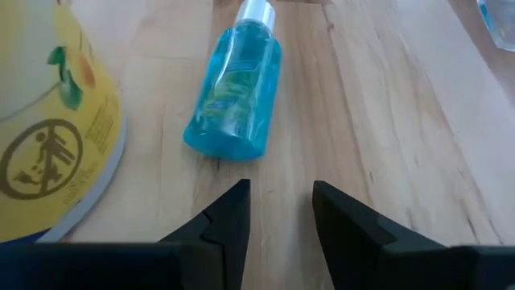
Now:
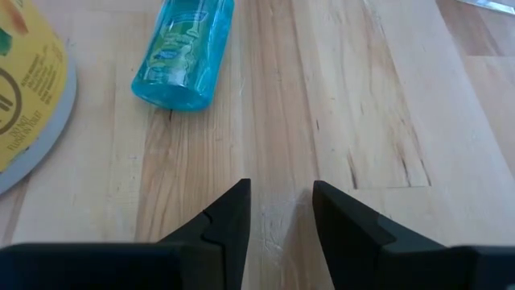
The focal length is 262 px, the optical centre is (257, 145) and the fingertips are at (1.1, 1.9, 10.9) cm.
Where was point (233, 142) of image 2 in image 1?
[285, 194]
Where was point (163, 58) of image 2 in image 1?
[216, 107]
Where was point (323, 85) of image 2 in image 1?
[373, 134]
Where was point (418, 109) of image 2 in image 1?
[476, 160]
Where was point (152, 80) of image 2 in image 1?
[204, 129]
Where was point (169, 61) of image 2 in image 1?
[222, 110]
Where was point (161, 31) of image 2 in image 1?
[212, 80]
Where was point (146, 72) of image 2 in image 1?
[199, 121]
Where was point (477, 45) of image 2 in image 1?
out of view
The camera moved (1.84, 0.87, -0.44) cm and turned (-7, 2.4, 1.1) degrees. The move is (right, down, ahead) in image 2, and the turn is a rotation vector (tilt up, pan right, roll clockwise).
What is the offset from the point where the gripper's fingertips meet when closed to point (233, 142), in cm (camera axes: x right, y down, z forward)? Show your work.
Same point in image 1: (285, 194)
Lens distortion: small
With the camera's turn undone = (285, 194) rotated by (7, -2.4, -1.1) degrees = (274, 161)
Shift in x = 274 − 233 = 41 px
Pixels from centre = 274 − 257 = 17 px
Depth = (focal length × move right − pixels from centre × move ahead) ÷ shift = (262 × 1.84 − 17 × (-0.44)) ÷ 41 = (482.08 − (-7.48)) ÷ 41 = 489.56 ÷ 41 = 11.9 cm
Right of the camera = (x − centre x) × depth ÷ focal length = (233 − 257) × 11.9 ÷ 262 = -1.1 cm
Down from the camera = (y − centre y) × depth ÷ focal length = (142 − 145) × 11.9 ÷ 262 = -0.1 cm
From the fingertips = (right, down, depth) − fingertips = (-1.1, -0.1, 11.9) − (1.1, 1.9, 10.9) = (-2.2, -2.0, 1.0) cm
Between the fingers? no
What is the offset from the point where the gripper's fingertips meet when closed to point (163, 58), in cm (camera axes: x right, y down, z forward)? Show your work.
Same point in image 1: (216, 107)
Lens distortion: small
With the camera's turn undone = (216, 107) rotated by (7, -2.4, -1.1) degrees = (202, 74)
Shift in x = 202 − 163 = 39 px
Pixels from centre = 202 − 257 = -55 px
Depth = (focal length × move right − pixels from centre × move ahead) ÷ shift = (262 × 1.84 − (-55) × (-0.44)) ÷ 39 = (482.08 − 24.2) ÷ 39 = 457.88 ÷ 39 = 11.7 cm
Right of the camera = (x − centre x) × depth ÷ focal length = (163 − 257) × 11.7 ÷ 262 = -4.2 cm
Down from the camera = (y − centre y) × depth ÷ focal length = (58 − 145) × 11.7 ÷ 262 = -3.9 cm
From the fingertips = (right, down, depth) − fingertips = (-4.2, -3.9, 11.7) − (1.1, 1.9, 10.9) = (-5.3, -5.8, 0.8) cm
Between the fingers? no
